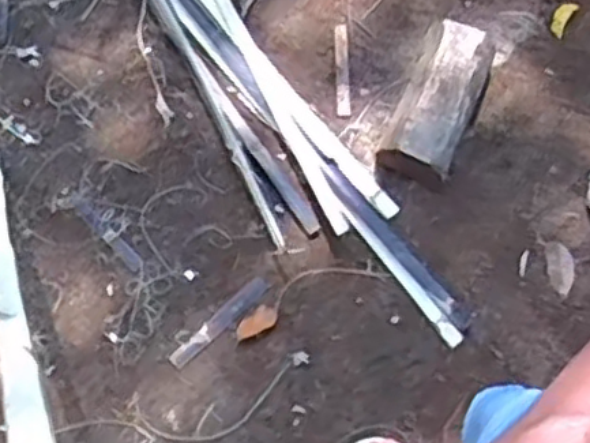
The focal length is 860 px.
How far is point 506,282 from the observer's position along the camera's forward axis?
1531 millimetres

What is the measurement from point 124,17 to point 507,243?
2.941ft

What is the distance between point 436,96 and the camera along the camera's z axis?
156.5cm

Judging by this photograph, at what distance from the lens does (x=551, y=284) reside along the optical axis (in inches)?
59.89

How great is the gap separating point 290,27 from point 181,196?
0.422 metres

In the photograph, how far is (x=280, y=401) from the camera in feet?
4.888

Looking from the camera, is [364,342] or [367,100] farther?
[367,100]

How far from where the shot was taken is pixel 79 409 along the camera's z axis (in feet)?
5.008

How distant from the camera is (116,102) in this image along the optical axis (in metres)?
1.686

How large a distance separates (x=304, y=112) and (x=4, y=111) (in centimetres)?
59.2

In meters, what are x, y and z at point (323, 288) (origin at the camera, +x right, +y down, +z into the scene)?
(0.052, 0.120, 1.555)

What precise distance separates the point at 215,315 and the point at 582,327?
0.645 m

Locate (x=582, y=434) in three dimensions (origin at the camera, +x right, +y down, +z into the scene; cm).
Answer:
(12.4, 9.2, 37.0)

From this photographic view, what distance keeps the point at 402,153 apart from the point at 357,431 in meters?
0.496

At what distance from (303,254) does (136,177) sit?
1.161ft

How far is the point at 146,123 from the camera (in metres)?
1.683

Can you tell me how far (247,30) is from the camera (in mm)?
1724

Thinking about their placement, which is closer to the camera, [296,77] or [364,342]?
[364,342]

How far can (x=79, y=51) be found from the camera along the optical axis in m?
1.750

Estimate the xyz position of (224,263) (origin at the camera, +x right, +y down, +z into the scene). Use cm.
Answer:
(-12.9, 7.7, 157.6)

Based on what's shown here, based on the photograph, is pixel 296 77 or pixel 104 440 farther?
pixel 296 77
